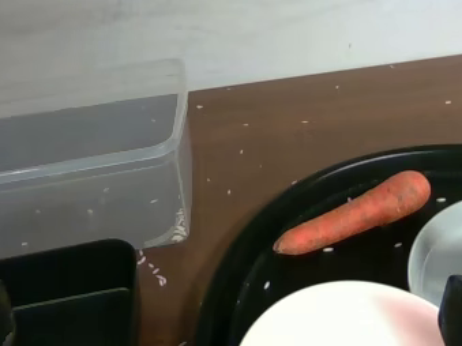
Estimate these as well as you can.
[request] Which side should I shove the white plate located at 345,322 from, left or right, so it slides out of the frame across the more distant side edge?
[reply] Right
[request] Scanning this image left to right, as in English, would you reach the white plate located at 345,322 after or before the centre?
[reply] After
